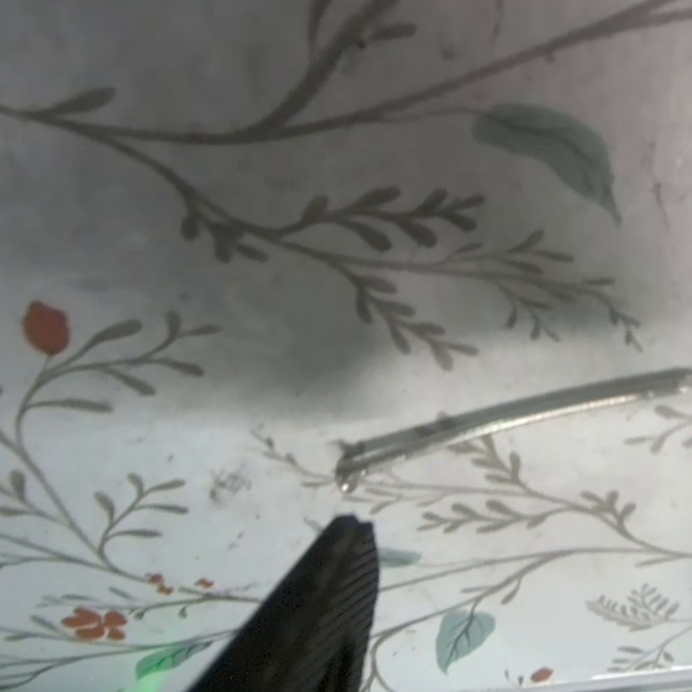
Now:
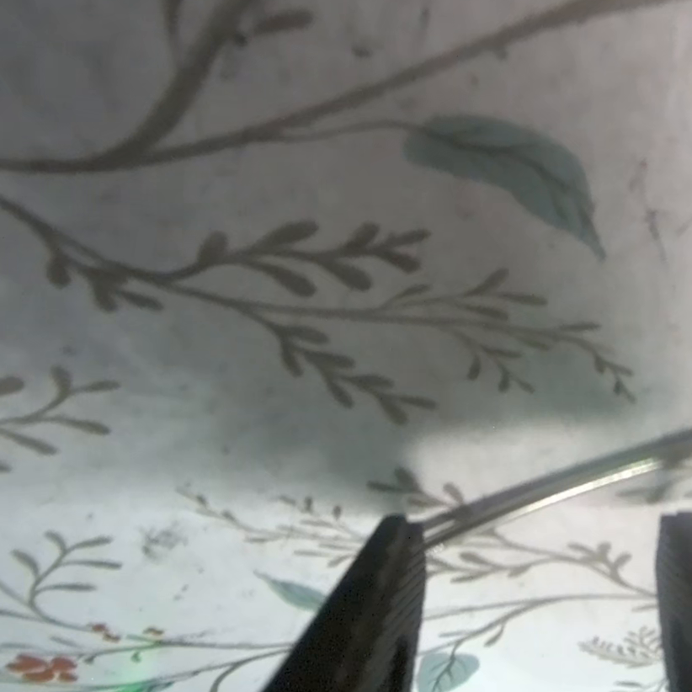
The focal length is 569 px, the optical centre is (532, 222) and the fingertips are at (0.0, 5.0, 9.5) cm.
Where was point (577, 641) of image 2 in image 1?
[585, 600]
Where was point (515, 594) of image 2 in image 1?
[532, 546]
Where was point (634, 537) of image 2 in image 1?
[638, 486]
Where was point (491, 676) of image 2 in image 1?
[505, 639]
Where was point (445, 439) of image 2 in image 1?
[483, 384]
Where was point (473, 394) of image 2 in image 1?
[509, 341]
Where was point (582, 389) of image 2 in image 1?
[598, 339]
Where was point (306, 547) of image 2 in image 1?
[353, 493]
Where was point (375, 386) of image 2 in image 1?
[429, 333]
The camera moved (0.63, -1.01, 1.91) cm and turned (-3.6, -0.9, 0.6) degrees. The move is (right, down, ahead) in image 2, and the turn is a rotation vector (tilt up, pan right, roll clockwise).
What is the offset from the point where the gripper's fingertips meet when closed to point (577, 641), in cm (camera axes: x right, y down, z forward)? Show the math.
Same point in image 1: (585, 600)
Lens distortion: small
Without the rotation = (585, 600) rotated by (3.6, 0.9, -0.6) degrees = (595, 550)
Shift in y = 550 - 641 = -91 px
Pixels from centre = 550 - 222 = 328 px
Depth = (focal length * move down - pixels from centre * move ahead) / shift = (569 * (-1.01) - 328 * 1.91) / (-91) = (-574.69 - 626.48) / (-91) = -1201.17 / (-91) = 13.2 cm
Right of the camera: about 1.0 cm
Down from the camera: about 9.1 cm
From the fingertips = (right, down, depth) - fingertips = (1.0, 9.1, 13.2) - (0.0, 5.0, 9.5) = (1.0, 4.1, 3.7) cm
Between the fingers? no
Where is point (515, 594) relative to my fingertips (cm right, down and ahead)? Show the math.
Same point in image 1: (532, 546)
Lens distortion: small
Without the rotation = (532, 546) rotated by (3.6, 0.9, -0.6) degrees = (544, 500)
Shift in y = 500 - 594 = -94 px
Pixels from centre = 500 - 222 = 278 px
Depth = (focal length * move down - pixels from centre * move ahead) / shift = (569 * (-1.01) - 278 * 1.91) / (-94) = (-574.69 - 530.98) / (-94) = -1105.67 / (-94) = 11.8 cm
Right of the camera: about -0.4 cm
Down from the camera: about 7.2 cm
From the fingertips = (right, down, depth) - fingertips = (-0.4, 7.2, 11.8) - (0.0, 5.0, 9.5) = (-0.4, 2.2, 2.3) cm
Between the fingers? no
